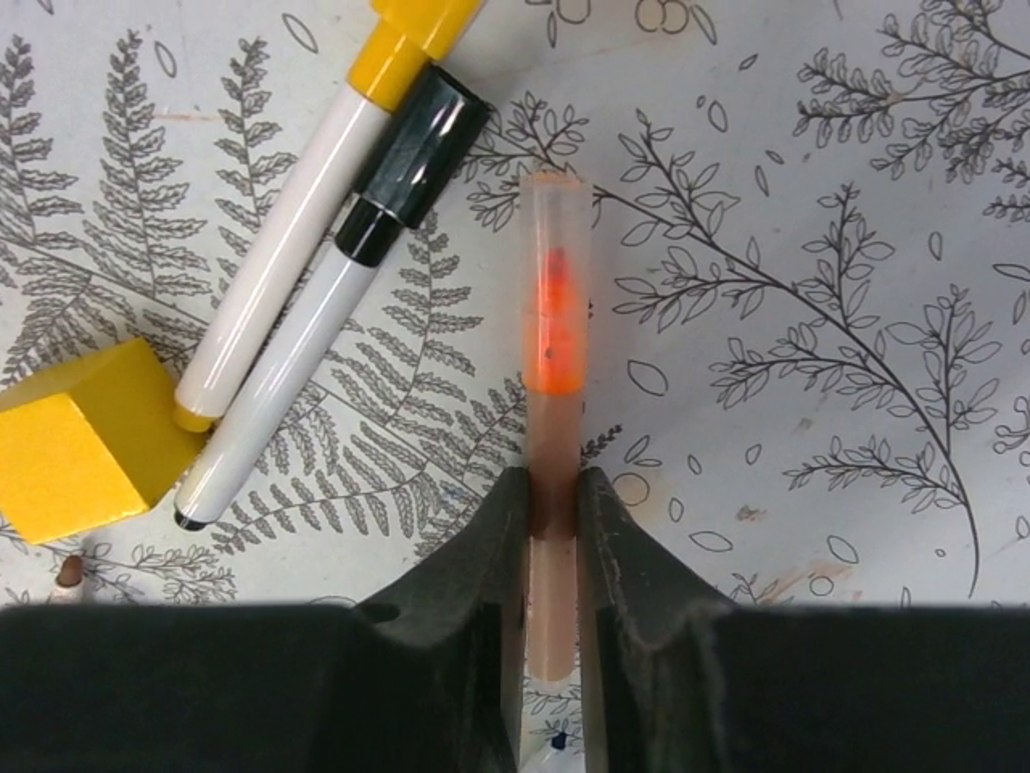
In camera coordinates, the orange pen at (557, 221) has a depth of 12 centimetres.
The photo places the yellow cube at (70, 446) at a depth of 12 centimetres.
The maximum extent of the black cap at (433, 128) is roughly 3 centimetres.
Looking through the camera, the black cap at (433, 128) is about 11 centimetres away.
